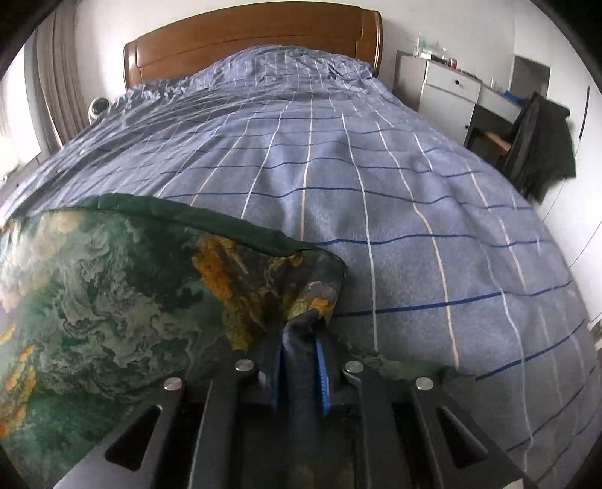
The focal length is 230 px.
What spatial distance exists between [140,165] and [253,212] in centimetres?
24.0

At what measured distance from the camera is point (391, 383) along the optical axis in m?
0.067

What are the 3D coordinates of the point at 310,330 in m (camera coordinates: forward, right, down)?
(0.101, 0.006, 0.031)

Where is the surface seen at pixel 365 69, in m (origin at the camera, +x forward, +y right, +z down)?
(0.762, 0.315, -0.881)

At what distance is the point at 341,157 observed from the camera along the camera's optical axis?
0.783 feet

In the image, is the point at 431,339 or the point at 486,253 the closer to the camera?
the point at 431,339

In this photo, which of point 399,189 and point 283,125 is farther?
point 283,125

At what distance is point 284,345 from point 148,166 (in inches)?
12.44

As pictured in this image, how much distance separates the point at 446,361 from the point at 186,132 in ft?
1.533

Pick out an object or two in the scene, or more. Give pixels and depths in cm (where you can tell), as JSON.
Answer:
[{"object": "bed cover", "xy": [376, 226], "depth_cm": 16.7}, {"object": "wooden headboard", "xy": [245, 38]}]

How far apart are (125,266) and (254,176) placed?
15.6 centimetres

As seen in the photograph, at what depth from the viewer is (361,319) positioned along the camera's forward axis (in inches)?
4.82

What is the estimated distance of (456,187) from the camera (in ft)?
0.664

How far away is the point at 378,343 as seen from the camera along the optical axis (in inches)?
4.45

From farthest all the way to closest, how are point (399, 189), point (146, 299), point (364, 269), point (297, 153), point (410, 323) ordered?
point (297, 153) → point (399, 189) → point (364, 269) → point (410, 323) → point (146, 299)

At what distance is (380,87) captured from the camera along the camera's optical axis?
2.286 ft

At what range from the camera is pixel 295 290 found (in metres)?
0.125

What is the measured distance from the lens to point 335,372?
2.81 inches
